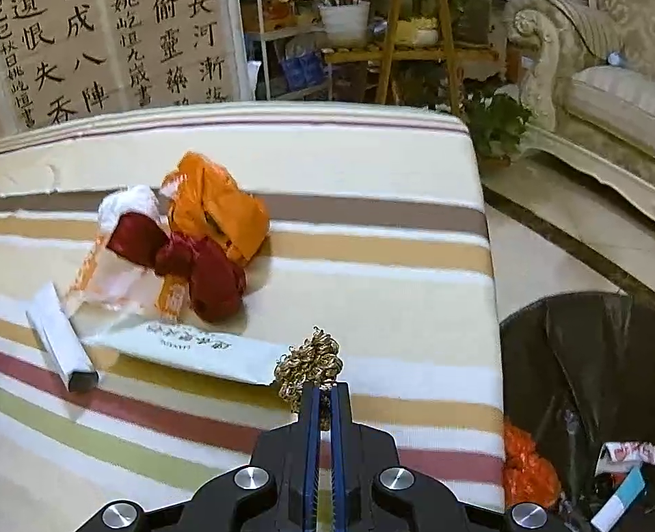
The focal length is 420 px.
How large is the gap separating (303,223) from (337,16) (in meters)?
1.093

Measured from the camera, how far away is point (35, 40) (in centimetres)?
69.0

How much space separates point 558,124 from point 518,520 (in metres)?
1.644

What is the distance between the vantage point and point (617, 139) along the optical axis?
3.850ft

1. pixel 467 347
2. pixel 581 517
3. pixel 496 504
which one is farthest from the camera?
pixel 581 517

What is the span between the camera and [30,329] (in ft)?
0.646

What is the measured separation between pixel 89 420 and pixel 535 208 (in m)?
1.471

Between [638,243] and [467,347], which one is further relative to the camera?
[638,243]

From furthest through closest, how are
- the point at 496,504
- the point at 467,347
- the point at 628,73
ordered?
the point at 628,73 → the point at 467,347 → the point at 496,504

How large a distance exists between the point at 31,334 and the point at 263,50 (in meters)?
1.285

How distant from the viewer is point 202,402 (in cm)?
16.2

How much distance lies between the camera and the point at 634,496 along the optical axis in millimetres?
241

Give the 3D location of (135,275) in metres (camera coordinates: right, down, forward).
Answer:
(-0.096, 0.004, 0.196)

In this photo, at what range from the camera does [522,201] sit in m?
1.372

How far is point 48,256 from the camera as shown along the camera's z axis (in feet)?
0.810

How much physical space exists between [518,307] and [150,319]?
101.8 cm

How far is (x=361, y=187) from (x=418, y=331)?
0.414ft

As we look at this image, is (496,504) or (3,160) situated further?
(3,160)

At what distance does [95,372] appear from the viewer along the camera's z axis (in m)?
0.167

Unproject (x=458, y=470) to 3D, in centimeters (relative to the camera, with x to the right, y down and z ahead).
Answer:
(4.7, 7.2, 13.2)

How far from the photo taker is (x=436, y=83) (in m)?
1.292

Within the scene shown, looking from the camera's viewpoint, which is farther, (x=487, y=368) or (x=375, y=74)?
(x=375, y=74)

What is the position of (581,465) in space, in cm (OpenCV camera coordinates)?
(18.9, 14.4, 24.5)
